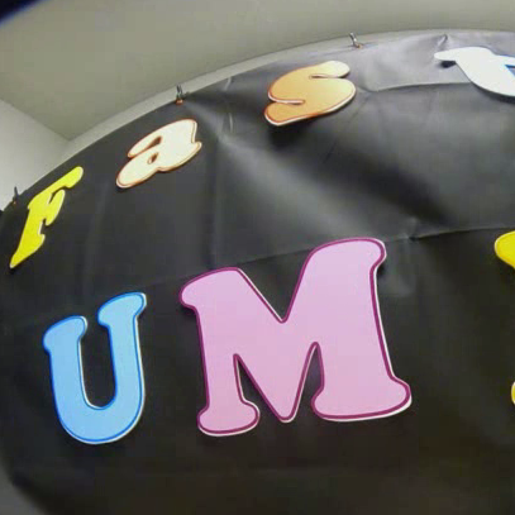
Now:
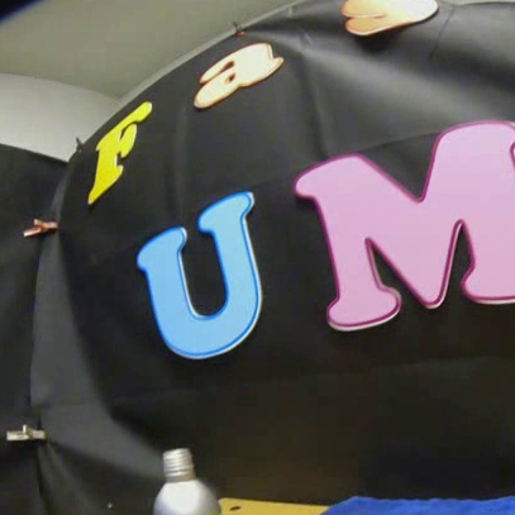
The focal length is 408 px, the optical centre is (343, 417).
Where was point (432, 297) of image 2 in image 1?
[285, 413]
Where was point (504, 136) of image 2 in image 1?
[368, 255]
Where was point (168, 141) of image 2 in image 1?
[87, 217]
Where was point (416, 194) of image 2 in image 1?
[281, 313]
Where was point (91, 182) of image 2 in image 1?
[16, 244]
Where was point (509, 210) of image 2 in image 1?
[359, 333]
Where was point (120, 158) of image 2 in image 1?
[45, 226]
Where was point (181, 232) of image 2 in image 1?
[83, 321]
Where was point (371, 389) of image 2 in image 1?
[233, 486]
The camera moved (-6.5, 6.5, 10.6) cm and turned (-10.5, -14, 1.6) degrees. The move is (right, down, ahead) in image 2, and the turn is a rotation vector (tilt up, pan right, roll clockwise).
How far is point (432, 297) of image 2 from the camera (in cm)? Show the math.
Match in image 1: (285, 413)
Lens distortion: too large to triangulate
Estimated depth ≈ 59.1 cm
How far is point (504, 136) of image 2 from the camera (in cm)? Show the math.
Match in image 1: (368, 255)
Lens distortion: too large to triangulate
Estimated depth ≈ 45.7 cm
